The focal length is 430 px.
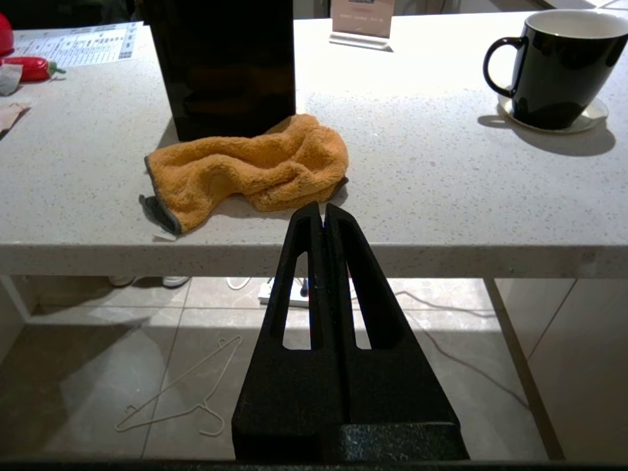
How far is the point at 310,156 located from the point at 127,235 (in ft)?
0.543

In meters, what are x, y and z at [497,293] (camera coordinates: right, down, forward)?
(0.565, 0.179, 1.339)

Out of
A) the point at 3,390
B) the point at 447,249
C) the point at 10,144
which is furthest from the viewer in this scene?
the point at 3,390

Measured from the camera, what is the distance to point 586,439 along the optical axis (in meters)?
0.913

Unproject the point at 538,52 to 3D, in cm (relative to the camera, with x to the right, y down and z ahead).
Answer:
(21.5, -17.6, 41.9)

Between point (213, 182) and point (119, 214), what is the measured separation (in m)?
0.088

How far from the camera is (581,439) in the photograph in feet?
3.043

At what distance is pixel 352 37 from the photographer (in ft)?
2.286

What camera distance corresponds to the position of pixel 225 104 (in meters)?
0.422

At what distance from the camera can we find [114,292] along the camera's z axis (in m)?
1.327

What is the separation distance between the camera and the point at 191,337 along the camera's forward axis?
1.219 meters

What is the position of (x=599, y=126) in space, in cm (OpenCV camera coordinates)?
(30.5, -11.6, 47.0)

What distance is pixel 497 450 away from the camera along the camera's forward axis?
1.025 m

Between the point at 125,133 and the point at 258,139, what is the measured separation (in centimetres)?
19.0

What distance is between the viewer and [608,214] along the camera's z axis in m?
0.363

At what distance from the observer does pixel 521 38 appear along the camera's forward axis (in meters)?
0.433

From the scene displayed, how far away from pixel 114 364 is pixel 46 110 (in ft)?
2.805

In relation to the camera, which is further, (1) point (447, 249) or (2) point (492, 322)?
(2) point (492, 322)

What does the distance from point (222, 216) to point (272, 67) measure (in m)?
0.155

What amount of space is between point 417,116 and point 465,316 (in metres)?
0.936

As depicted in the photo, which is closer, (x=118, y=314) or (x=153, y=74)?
(x=153, y=74)

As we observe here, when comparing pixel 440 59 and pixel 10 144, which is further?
pixel 440 59

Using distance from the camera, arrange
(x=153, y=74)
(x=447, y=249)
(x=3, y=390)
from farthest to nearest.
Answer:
(x=3, y=390) > (x=153, y=74) > (x=447, y=249)
